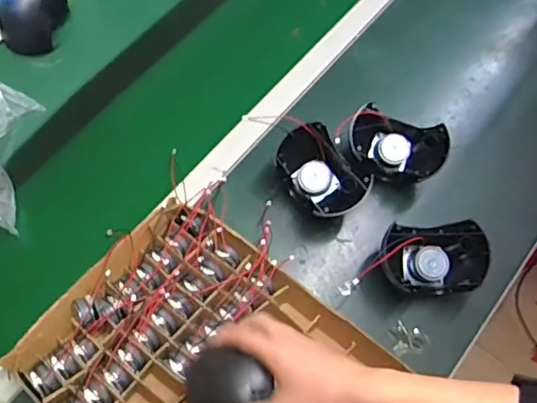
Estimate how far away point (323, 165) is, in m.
0.68
